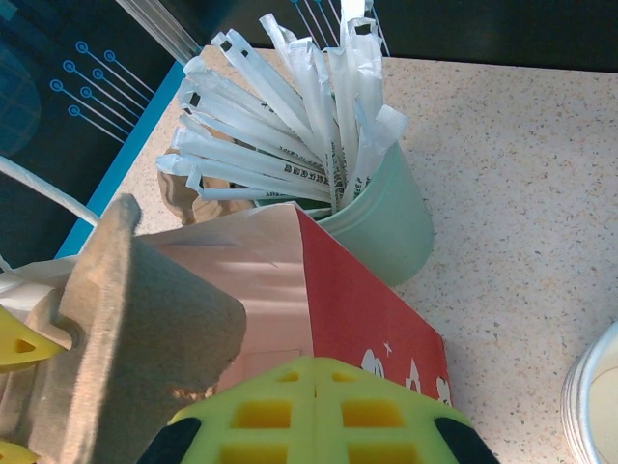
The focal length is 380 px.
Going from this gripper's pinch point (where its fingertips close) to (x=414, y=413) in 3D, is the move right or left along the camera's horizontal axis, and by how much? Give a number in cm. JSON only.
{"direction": "right", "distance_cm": 1.6}

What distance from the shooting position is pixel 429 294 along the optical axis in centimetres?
34.3

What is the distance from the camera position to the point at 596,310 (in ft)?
0.928

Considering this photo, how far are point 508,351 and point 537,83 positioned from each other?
260 millimetres

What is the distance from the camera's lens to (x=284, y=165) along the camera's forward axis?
0.283 m

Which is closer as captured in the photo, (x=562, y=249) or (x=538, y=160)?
(x=562, y=249)

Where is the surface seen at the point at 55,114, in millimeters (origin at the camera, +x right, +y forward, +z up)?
(-409, 600, 195)

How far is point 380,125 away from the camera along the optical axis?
0.181 metres

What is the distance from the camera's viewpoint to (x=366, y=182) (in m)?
0.226

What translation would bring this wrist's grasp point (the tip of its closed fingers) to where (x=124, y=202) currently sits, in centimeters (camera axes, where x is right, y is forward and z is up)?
(-5.2, 0.9, 4.4)

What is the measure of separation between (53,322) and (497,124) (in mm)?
392

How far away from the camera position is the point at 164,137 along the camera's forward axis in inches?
24.69

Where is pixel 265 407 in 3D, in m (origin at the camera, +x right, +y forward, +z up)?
(-0.009, 0.071, -0.032)

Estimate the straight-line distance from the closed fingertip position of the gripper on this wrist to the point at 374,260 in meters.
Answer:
0.213

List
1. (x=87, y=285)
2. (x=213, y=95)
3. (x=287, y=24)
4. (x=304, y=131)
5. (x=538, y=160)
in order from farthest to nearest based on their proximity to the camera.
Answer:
(x=287, y=24) > (x=538, y=160) > (x=304, y=131) > (x=213, y=95) > (x=87, y=285)

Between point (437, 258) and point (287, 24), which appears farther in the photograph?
point (287, 24)

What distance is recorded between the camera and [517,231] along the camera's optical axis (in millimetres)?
328

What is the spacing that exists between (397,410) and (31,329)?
0.138m

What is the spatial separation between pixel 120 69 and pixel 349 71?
598 mm

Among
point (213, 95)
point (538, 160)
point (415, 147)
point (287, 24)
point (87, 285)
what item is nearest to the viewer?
point (87, 285)

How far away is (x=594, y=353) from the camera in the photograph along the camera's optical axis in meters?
0.135

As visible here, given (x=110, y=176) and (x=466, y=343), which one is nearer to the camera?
(x=466, y=343)

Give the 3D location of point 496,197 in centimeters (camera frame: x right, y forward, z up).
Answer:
(17.2, 34.7, 3.5)

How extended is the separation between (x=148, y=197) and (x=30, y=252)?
0.805 feet

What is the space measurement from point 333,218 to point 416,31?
11.71 inches

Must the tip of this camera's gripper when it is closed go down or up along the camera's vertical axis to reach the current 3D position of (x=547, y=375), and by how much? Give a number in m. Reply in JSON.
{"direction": "down", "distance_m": 0.071}

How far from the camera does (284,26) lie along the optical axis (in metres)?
0.524
